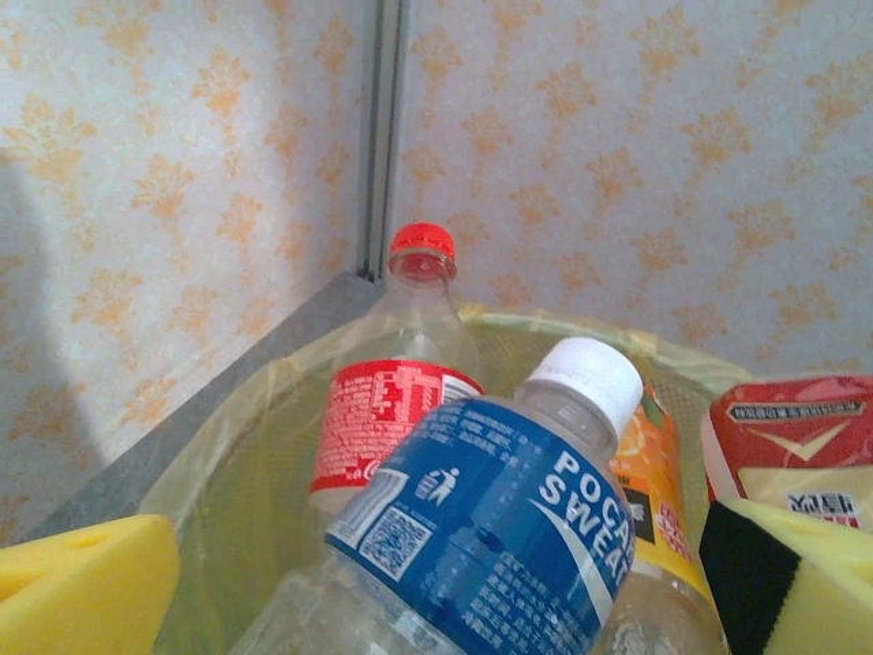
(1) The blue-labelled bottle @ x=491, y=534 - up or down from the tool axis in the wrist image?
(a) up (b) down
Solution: (b)
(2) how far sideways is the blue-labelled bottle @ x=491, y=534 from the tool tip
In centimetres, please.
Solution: 1.1 centimetres right
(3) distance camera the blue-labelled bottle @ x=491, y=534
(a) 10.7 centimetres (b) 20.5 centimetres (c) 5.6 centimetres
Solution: (a)
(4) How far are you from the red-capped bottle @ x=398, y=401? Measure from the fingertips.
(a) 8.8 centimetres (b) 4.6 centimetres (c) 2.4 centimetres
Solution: (a)
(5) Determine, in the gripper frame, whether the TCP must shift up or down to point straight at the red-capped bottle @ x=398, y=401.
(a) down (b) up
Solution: (a)
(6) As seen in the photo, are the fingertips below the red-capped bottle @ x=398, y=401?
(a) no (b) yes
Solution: (b)
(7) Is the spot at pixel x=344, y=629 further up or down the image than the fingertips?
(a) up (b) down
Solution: (b)
